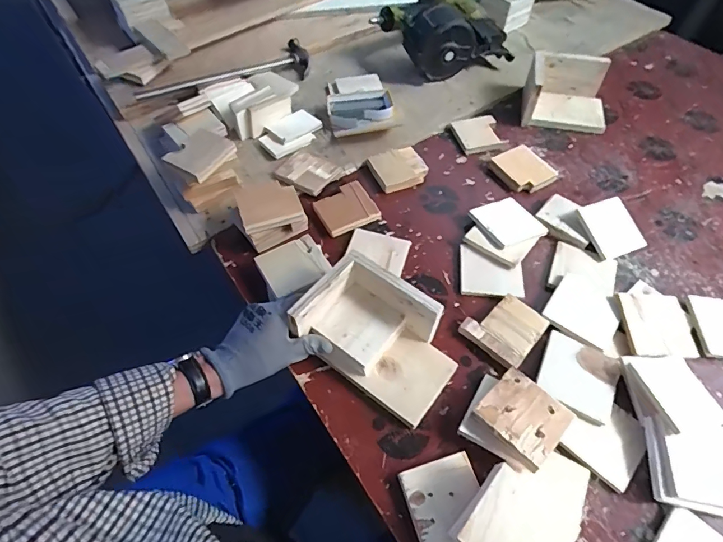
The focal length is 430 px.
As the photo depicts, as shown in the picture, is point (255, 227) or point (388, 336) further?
point (255, 227)

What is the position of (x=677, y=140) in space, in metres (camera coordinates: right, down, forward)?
(0.605, -0.250, 0.829)

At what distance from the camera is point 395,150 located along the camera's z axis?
0.788 m

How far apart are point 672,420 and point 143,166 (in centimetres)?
88.6

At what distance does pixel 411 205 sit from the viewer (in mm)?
737

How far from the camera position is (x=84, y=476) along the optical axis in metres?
0.395

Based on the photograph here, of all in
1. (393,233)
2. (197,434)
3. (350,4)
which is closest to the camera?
(197,434)

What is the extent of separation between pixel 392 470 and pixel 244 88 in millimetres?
705

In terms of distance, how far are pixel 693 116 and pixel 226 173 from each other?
0.911 meters

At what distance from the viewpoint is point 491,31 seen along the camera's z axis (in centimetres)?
88.7

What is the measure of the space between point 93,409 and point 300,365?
0.762 ft

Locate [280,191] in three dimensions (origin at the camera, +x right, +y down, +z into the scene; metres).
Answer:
(-0.126, -0.124, 0.674)

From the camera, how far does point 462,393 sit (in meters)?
0.559

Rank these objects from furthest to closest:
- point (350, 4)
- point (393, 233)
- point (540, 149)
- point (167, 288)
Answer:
point (167, 288), point (350, 4), point (540, 149), point (393, 233)

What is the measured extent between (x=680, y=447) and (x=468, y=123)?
62.1 cm

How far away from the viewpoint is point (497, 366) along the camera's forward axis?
1.910 ft

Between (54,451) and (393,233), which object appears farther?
(393,233)

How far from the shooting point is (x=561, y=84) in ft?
2.832

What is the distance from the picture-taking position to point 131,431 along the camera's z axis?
420 mm

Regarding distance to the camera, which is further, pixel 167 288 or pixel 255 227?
pixel 167 288

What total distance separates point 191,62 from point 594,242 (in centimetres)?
82.5

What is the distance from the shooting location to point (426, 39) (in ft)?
2.773

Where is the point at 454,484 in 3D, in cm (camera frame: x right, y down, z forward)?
(10.5, 24.0, 48.9)
